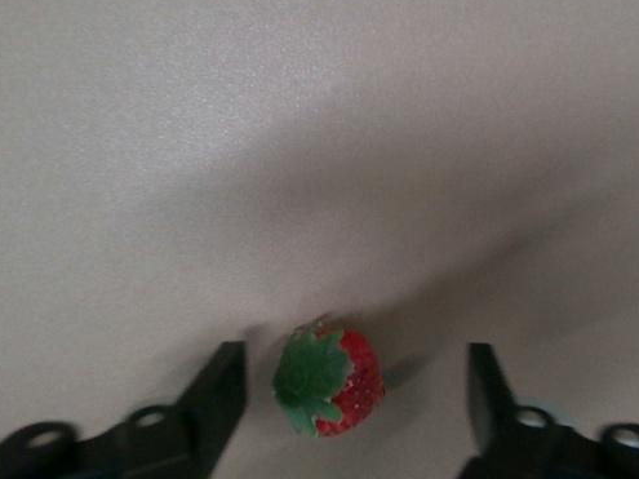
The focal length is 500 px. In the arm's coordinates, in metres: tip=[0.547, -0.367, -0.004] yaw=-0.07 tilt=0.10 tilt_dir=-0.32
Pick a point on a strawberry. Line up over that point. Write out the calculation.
Strawberry: at (327, 385)
Where the gripper would land: (356, 363)
Gap right in the image ≈ -0.008 m
Gap up in the image ≈ 0.003 m
Image right, in the arm's axes = (cos(yaw), sin(yaw)) = (cos(-0.07), sin(-0.07)) = (0.998, -0.070)
Image up, in the arm's axes = (-sin(yaw), cos(yaw)) = (0.070, 0.998)
Move = gap right × image right + gap up × image up = -0.008 × (0.998, -0.070) + 0.003 × (0.070, 0.998) = (-0.008, 0.004) m
Goal = tip + move = (0.547, -0.367) + (-0.008, 0.004) = (0.539, -0.363) m
Length of the move = √((-0.008)² + 0.004²) = 0.009 m
Lined up to begin with (within 0.02 m)? 0.009 < 0.02, so yes
